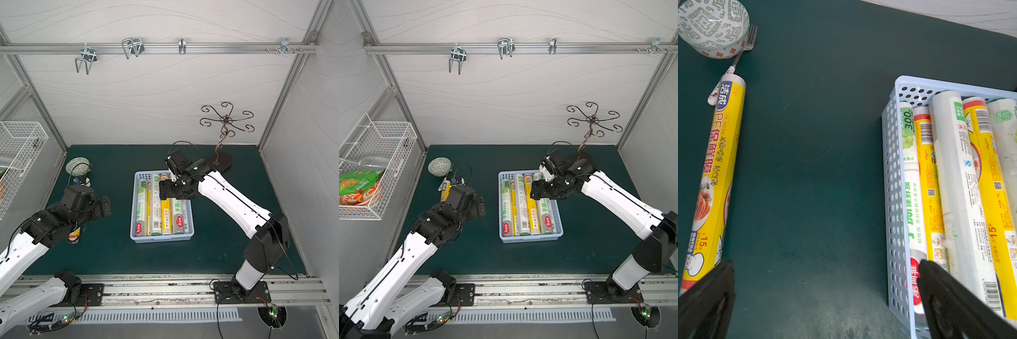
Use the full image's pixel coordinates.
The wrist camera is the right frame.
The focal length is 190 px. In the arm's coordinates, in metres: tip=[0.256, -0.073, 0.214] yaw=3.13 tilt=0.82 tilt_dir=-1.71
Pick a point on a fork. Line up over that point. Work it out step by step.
Fork: at (747, 47)
Where the gripper would land: (812, 247)
Offset right in the picture ≈ -0.135 m
Offset up in the picture ≈ 0.342 m
Picture right, in the arm's axes = (cos(yaw), sin(yaw)) = (cos(3.13), sin(3.13)) = (-1.000, 0.012)
Picture up, in the arm's axes = (-sin(yaw), cos(yaw)) = (-0.012, -1.000)
Move = offset right × picture right + offset up × picture up = -0.135 × (-1.000, 0.012) + 0.342 × (-0.012, -1.000) = (0.131, -0.344) m
Goal = tip + move = (0.256, -0.073) + (0.131, -0.344) = (0.387, -0.417) m
Length of the move = √(0.131² + (-0.344)²) = 0.368 m
Lined up before the move (within 0.02 m)? 0.368 ≥ 0.02, so no
